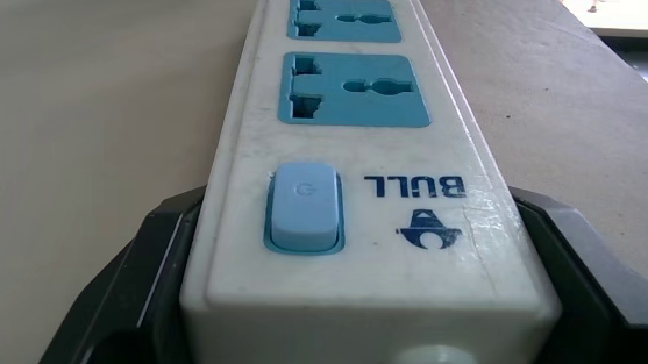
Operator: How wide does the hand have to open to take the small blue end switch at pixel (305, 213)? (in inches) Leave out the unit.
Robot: 0.4
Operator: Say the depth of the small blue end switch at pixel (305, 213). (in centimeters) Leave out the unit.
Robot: 7.2
